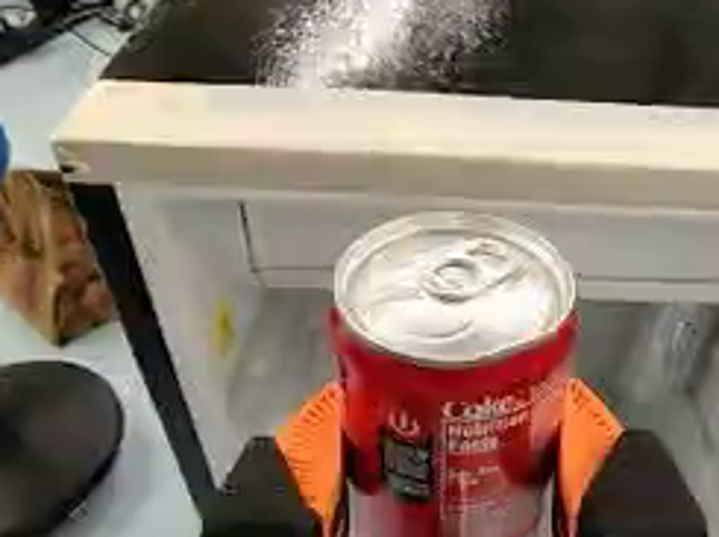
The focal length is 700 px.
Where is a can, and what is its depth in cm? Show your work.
Location: (453, 303)
Edge pixels: (344, 410), (559, 410)
Apparent span = 559 - 344 = 215 px
Physical span ≈ 4.7 cm
Distance from the camera = focal length * physical span / apparent span = 700 * 4.7 / 215 = 15.3 cm
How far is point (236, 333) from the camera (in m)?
0.439
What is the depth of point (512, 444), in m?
0.151
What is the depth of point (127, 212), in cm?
30.0
